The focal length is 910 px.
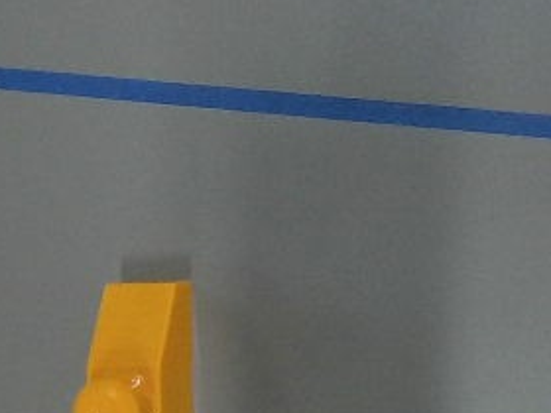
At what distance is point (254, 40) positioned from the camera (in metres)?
0.399

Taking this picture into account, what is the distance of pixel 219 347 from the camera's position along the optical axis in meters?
0.401

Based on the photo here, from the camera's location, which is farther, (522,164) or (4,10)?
(4,10)

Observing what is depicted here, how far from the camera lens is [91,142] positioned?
0.416 metres

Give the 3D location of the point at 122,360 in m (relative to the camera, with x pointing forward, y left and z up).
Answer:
(0.372, 0.059, -0.061)

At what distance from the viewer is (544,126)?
0.368 m

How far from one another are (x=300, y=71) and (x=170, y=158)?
68mm

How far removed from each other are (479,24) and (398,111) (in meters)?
0.050

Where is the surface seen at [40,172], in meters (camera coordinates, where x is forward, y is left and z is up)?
(0.421, 0.103, 0.015)

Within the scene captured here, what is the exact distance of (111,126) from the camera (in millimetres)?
413

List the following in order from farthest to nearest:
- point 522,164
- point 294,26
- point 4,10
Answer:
point 4,10 → point 294,26 → point 522,164

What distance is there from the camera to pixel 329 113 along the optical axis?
39.0 cm

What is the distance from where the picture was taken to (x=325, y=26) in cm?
39.1

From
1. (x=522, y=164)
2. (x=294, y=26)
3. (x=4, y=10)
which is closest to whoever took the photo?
(x=522, y=164)

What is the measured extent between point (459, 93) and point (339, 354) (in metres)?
0.122

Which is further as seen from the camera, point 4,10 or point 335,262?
point 4,10

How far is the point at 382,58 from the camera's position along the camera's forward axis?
1.263ft

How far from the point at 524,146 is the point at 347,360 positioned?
0.118 metres

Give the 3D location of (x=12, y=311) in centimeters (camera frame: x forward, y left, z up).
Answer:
(42.3, 11.5, -4.7)

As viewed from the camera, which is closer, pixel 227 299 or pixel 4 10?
pixel 227 299

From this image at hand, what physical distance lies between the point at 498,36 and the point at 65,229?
0.207 meters

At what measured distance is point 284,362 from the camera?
0.394 m

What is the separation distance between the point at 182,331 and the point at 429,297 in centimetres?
10.5
